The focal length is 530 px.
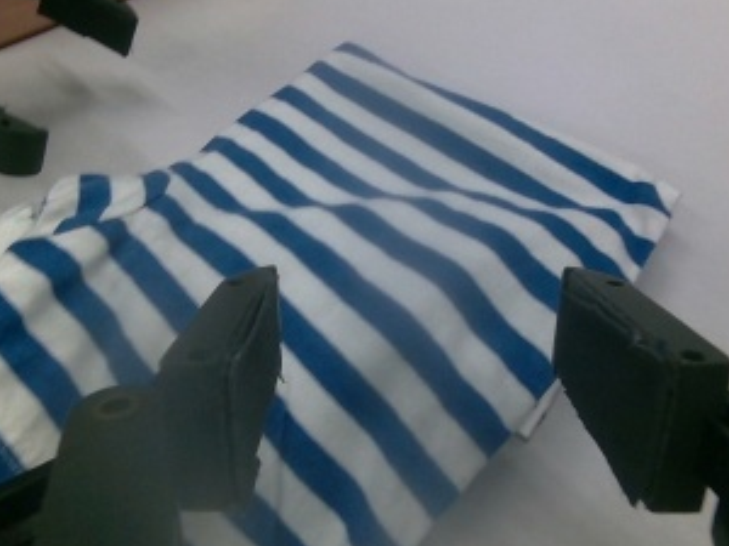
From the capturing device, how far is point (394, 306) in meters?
0.139

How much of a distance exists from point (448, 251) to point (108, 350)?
93 millimetres

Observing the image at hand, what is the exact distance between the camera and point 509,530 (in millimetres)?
124

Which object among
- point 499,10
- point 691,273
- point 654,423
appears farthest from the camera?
point 499,10

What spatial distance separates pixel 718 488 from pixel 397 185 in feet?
0.449

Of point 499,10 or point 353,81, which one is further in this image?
point 499,10

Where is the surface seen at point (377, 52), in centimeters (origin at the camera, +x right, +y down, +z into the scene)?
(0.6, -10.6, 25.3)

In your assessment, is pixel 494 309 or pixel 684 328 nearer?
pixel 684 328

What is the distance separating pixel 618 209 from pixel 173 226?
137 mm

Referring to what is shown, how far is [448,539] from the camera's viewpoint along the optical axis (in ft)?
0.409

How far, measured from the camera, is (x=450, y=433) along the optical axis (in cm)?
13.0

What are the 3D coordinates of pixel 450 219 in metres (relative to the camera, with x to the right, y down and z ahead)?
(0.026, -0.016, 0.159)

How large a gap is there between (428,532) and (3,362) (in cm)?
10.7

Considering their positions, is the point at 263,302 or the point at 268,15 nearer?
the point at 263,302

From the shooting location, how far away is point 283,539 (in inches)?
4.77

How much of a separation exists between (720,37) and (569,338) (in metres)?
0.219

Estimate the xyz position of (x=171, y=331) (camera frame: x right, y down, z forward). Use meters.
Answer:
(-0.047, 0.014, 0.128)

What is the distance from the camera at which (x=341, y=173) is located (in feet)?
0.630

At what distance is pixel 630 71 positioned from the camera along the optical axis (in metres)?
0.223

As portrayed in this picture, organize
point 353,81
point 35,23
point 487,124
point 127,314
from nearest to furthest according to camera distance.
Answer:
point 127,314, point 487,124, point 353,81, point 35,23

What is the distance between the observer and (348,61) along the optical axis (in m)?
0.228

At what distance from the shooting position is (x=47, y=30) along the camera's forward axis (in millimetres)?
308

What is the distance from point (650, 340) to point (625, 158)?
14.1 cm
